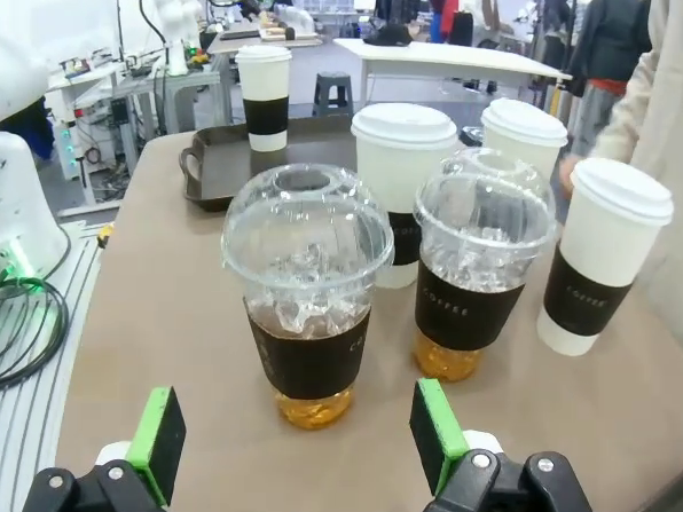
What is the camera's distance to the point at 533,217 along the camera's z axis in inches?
8.77

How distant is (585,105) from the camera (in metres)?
2.19

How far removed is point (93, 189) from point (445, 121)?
8.830ft

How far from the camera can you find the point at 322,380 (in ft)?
0.77

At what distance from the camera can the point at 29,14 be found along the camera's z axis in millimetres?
1305

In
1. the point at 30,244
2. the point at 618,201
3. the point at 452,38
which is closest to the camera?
the point at 618,201

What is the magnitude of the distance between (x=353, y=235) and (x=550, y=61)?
4420 mm

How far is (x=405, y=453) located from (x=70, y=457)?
0.25 metres

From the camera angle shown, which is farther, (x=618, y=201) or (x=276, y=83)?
(x=276, y=83)

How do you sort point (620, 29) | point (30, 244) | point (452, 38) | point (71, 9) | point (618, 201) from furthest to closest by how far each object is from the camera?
point (452, 38) > point (620, 29) > point (71, 9) > point (30, 244) > point (618, 201)

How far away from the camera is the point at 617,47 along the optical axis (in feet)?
6.02

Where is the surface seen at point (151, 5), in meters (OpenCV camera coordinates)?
(-1.050, -1.402, 1.844)

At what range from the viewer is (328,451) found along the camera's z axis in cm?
26.4

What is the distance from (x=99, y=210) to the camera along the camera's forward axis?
2.19 m

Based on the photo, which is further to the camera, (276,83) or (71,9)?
(71,9)

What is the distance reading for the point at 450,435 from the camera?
0.10 meters

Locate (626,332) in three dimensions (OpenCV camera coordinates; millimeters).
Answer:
(294, 78, 353)

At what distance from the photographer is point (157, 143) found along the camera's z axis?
73.8 cm

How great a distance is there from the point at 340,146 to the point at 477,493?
2.214 ft

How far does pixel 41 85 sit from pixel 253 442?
0.68 metres

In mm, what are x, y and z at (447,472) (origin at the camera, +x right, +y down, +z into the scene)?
(27, 56, 95)

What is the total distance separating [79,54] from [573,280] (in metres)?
2.35

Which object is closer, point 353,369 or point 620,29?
point 353,369
